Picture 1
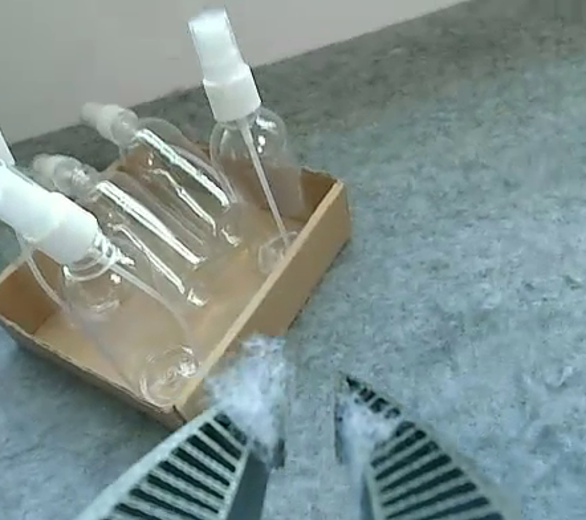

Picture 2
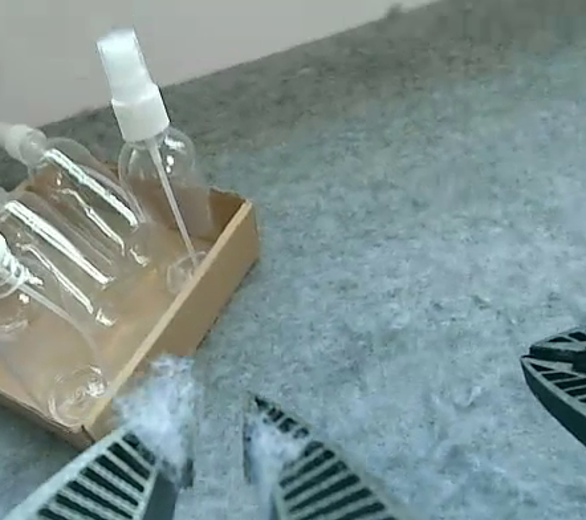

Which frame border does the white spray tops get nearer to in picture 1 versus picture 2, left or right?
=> right
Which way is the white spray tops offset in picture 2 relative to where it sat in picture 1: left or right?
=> left
